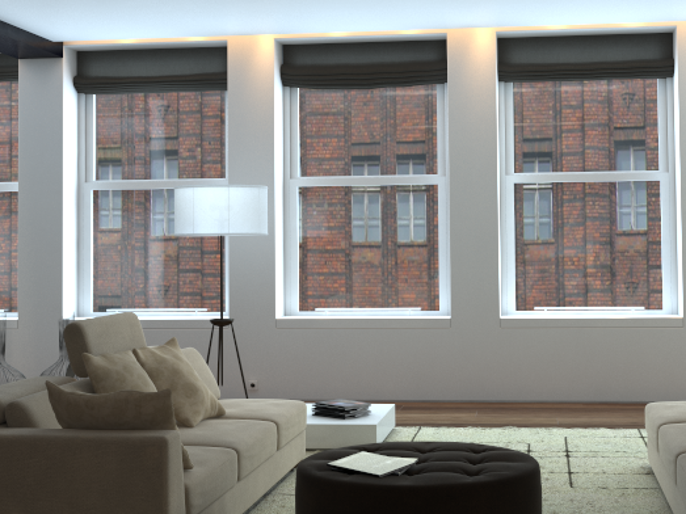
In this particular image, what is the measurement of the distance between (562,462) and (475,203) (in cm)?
311

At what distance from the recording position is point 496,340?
30.7 feet

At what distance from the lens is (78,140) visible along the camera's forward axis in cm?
1028

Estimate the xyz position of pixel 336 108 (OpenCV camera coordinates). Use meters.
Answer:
(-0.06, -1.28, 9.93)

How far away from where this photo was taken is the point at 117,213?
10237 mm

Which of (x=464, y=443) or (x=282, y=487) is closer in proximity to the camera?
(x=464, y=443)

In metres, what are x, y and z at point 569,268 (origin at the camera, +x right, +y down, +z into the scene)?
(1.88, 0.09, 9.58)

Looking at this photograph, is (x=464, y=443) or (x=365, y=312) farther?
(x=365, y=312)

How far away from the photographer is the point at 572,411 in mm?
8824

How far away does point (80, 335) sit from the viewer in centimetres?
550

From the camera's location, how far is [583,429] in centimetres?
785

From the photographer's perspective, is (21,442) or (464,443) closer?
(21,442)

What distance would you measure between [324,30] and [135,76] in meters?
1.86

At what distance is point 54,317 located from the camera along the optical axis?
9994mm

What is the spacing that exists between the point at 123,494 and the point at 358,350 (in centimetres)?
523

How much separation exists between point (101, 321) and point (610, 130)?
5275mm

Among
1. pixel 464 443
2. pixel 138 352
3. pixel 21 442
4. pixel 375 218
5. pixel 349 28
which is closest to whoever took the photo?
pixel 21 442

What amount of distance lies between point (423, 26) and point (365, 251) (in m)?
1.98

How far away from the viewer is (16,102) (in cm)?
1043

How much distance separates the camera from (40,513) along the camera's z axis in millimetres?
4466

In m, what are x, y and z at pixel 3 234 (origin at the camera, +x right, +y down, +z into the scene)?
(-2.98, -0.21, 10.42)

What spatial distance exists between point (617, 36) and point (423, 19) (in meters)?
1.78

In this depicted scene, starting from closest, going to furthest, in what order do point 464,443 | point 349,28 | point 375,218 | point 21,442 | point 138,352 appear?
1. point 21,442
2. point 464,443
3. point 138,352
4. point 349,28
5. point 375,218
